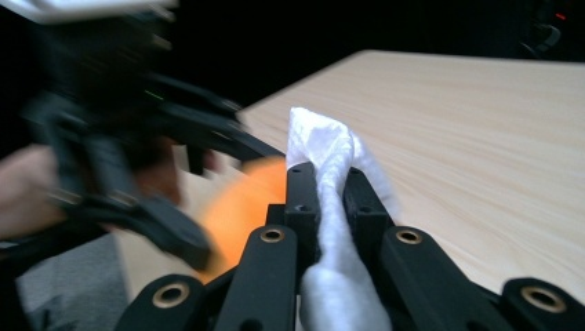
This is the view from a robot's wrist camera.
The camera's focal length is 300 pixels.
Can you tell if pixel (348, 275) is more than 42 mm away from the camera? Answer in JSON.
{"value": true}
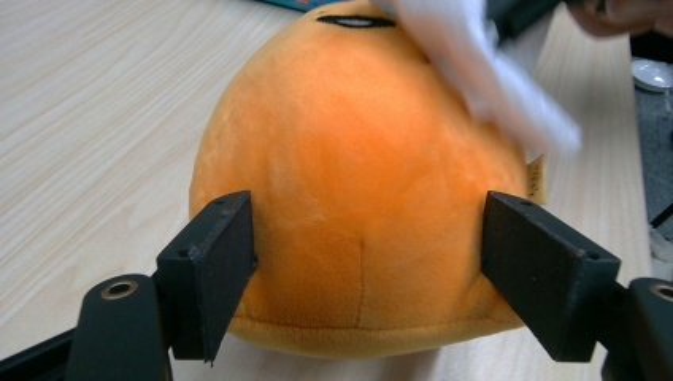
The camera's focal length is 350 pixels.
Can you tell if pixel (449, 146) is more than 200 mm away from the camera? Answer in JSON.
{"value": false}
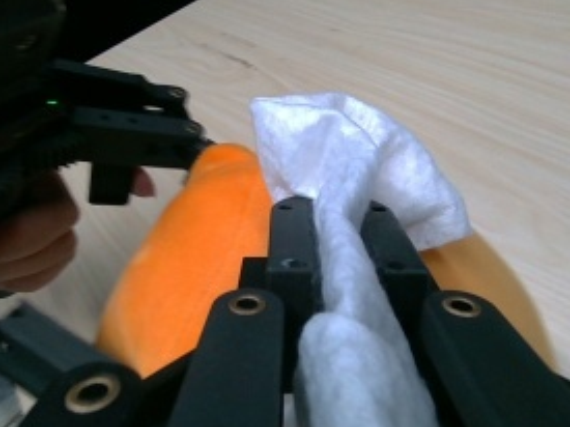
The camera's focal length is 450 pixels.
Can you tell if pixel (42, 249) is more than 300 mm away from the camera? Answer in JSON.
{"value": false}
